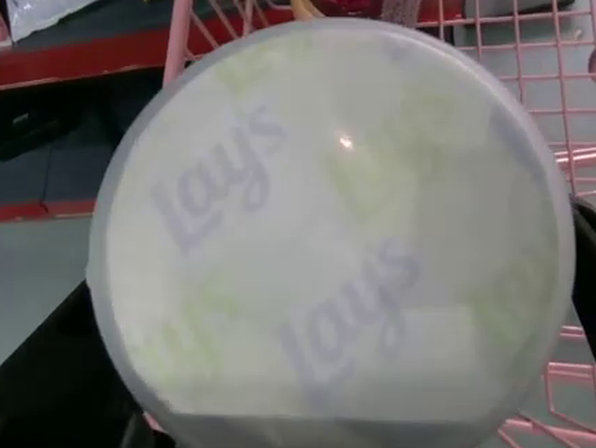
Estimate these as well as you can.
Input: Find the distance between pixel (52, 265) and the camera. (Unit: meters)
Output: 1.061 meters
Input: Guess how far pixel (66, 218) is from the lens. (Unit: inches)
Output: 41.6 inches
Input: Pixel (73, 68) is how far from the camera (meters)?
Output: 0.547 meters
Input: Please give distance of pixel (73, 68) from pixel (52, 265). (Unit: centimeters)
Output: 65.0 centimeters
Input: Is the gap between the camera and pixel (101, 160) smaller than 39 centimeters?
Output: nope
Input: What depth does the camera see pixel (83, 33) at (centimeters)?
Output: 50.9 centimeters
